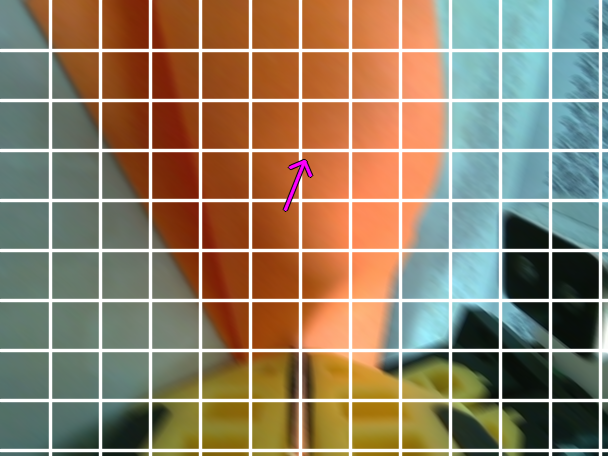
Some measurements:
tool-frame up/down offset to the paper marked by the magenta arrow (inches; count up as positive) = 2
